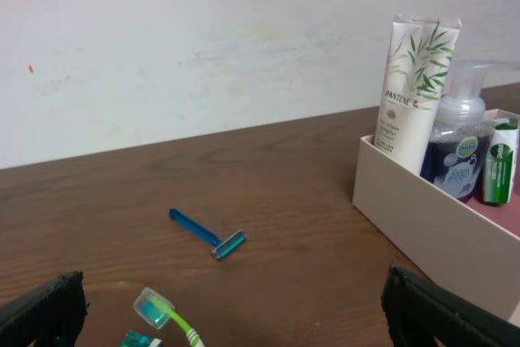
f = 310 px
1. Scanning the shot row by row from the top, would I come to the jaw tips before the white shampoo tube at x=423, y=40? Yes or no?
no
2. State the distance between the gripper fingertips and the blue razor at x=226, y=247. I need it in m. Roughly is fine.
around 0.25 m
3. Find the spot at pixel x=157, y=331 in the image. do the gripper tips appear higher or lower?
higher
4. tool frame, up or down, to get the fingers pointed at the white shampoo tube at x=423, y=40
up
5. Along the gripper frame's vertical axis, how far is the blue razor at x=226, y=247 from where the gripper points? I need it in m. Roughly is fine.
0.15 m down
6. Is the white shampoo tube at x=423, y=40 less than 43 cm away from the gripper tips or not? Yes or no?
yes
